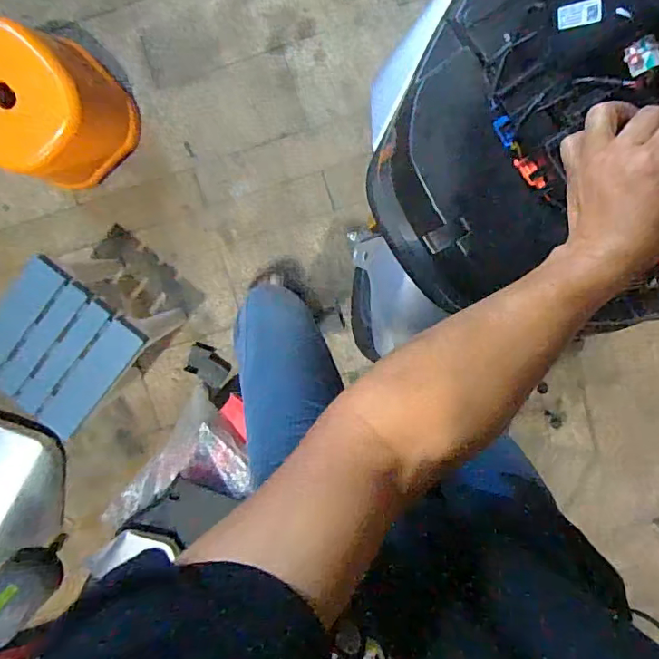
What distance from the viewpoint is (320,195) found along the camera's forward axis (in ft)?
4.04

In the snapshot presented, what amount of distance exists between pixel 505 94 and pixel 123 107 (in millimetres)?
1082

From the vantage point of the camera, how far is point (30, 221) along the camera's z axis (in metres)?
1.45

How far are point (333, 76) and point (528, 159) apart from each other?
2.837 ft

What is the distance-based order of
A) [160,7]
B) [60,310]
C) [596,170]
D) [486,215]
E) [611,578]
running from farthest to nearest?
[160,7]
[60,310]
[486,215]
[596,170]
[611,578]

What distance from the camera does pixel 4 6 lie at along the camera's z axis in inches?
56.25

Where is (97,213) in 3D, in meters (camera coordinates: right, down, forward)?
(-0.595, -0.303, 1.350)

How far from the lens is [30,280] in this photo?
3.518 ft

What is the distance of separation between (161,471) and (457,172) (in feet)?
3.56

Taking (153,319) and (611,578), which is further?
(153,319)

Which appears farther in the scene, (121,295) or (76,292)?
(121,295)

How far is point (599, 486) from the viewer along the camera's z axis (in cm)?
125.6

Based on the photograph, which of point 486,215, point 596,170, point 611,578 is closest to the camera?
point 611,578

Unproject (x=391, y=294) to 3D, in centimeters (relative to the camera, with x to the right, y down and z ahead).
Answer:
(10.1, -5.9, 83.3)

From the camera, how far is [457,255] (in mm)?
489

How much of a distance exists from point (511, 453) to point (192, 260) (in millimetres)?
1124

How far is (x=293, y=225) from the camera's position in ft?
4.12

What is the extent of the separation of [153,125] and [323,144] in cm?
41.2

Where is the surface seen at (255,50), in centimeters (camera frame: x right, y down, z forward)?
(-17.6, -66.4, 118.4)

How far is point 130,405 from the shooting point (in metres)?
1.33

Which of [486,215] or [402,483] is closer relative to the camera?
[402,483]

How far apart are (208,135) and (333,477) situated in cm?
114.4

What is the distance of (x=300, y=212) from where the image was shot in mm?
1250
